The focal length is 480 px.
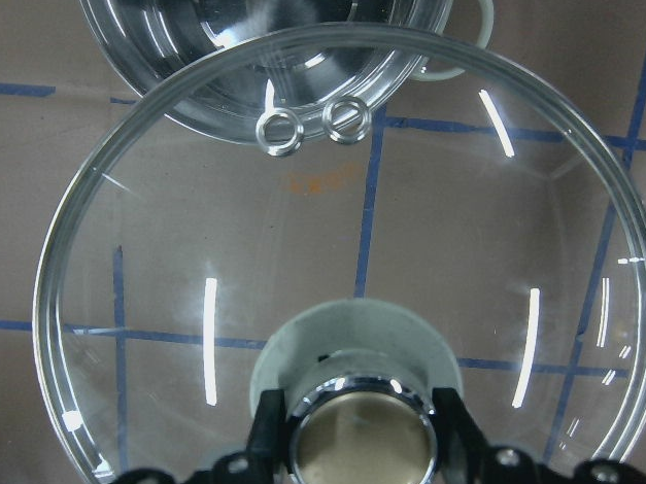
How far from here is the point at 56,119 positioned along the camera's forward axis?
44.6 cm

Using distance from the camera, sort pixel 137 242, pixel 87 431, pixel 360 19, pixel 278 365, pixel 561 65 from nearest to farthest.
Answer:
pixel 278 365, pixel 87 431, pixel 360 19, pixel 561 65, pixel 137 242

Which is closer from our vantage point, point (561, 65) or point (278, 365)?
point (278, 365)

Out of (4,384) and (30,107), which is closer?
(30,107)

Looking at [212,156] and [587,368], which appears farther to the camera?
[587,368]

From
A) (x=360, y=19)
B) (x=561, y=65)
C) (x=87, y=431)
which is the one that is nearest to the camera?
(x=87, y=431)

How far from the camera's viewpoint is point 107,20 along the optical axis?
0.305 metres

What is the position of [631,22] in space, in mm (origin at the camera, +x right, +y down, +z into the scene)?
(273, -195, 416)

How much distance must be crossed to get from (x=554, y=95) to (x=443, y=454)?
13.6cm

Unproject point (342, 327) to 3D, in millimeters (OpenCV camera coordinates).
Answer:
(6, 28, 155)

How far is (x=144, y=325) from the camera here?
1.636ft

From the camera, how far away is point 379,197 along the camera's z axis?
0.460 m

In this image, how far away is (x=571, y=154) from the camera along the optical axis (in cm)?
44.7

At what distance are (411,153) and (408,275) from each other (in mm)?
121

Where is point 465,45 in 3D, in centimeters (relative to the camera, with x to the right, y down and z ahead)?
(5.3, -7.3, 17.6)

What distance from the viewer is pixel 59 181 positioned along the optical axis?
1.512ft

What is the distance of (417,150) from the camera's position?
0.448 metres

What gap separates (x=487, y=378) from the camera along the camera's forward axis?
0.509 m

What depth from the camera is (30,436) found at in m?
0.536

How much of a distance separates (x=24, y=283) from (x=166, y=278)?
0.147 m

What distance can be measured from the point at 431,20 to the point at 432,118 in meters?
0.144

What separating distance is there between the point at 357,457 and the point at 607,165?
0.474ft

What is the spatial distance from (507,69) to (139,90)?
0.788ft
